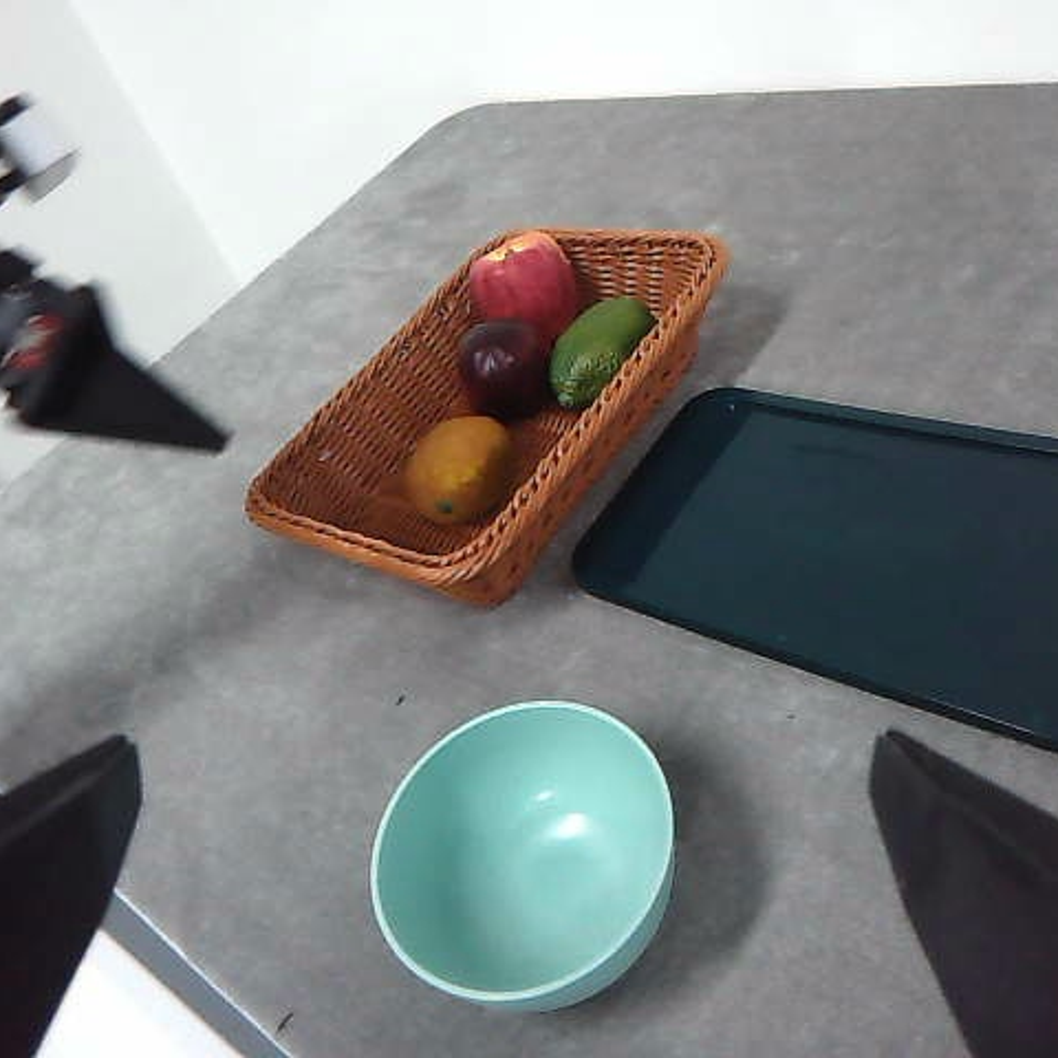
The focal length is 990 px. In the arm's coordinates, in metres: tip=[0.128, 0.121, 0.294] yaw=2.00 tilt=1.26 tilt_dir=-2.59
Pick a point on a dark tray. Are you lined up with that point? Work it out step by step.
Dark tray: at (988, 578)
Going straight down, the gripper lands: below the image
Error right in the image ≈ 0.128 m
Error up in the image ≈ 0.248 m
Image right, in the arm's axes = (cos(yaw), sin(yaw)) = (cos(2.00), sin(2.00)) = (-0.416, 0.909)
Image up, in the arm's axes = (-sin(yaw), cos(yaw)) = (-0.909, -0.416)
Move = error right × image right + error up × image up = 0.128 × (-0.416, 0.909) + 0.248 × (-0.909, -0.416) = (-0.279, 0.013) m
Target = tip + move = (0.128, 0.121) + (-0.279, 0.013) = (-0.151, 0.134) m
Distance to move = √((-0.279)² + 0.013²) = 0.279 m
Lined up (within 0.02 m)? 0.279 ≥ 0.02, so no
